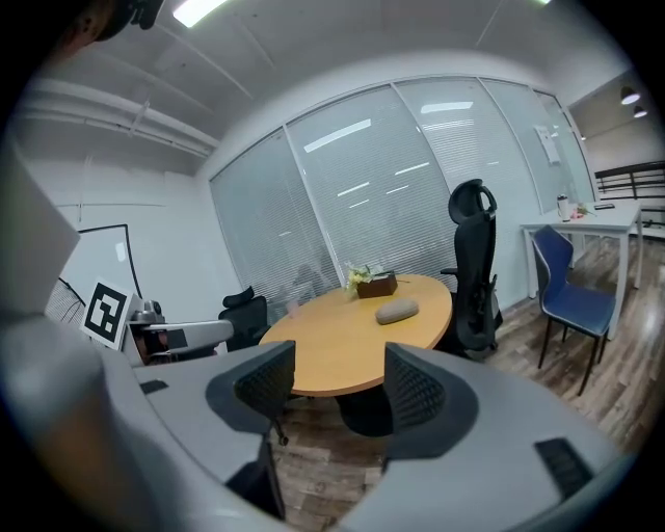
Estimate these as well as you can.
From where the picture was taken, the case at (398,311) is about 0.5 m away.
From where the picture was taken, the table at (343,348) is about 0.5 m away.
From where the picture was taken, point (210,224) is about 1.4 m away.
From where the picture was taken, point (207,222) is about 1.4 m away.
